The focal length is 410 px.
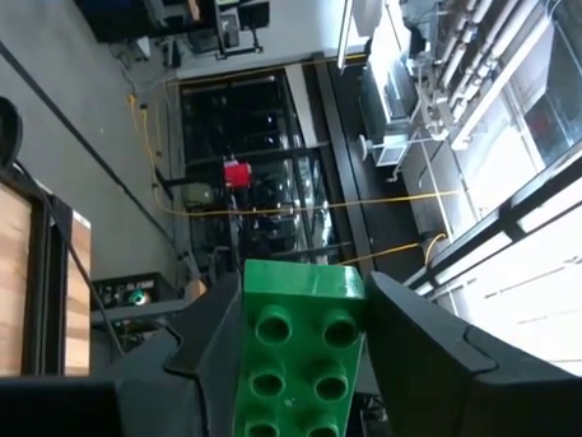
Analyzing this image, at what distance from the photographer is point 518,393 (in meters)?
0.049

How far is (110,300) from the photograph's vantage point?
244.2cm

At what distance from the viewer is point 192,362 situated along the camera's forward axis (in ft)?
0.198

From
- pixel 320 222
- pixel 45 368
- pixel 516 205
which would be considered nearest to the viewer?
pixel 45 368

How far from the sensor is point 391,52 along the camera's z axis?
466.4 centimetres

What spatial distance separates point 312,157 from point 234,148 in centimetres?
99.8

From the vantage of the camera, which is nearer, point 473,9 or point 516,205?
point 516,205

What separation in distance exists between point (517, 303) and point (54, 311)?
3589 mm

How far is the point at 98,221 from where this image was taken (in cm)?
281.5

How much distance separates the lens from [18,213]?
557mm

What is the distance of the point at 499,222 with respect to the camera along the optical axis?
2937mm

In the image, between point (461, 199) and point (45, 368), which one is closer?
point (45, 368)

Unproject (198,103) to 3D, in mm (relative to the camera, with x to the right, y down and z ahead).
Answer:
(-1260, -1545, 5513)

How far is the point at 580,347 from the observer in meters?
2.847

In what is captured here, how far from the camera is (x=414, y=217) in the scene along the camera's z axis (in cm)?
489.3

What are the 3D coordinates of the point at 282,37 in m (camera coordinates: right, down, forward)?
(-0.116, -2.215, 5.062)

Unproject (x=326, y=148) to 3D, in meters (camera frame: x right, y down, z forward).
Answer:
(0.424, -0.850, 5.056)

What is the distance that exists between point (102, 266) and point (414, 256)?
3352 mm

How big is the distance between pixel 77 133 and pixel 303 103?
3.143 m

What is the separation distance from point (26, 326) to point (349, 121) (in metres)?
4.960

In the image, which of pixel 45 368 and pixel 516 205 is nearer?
pixel 45 368

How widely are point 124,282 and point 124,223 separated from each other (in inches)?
37.61

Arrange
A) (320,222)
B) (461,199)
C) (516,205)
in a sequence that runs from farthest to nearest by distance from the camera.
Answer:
(320,222)
(461,199)
(516,205)
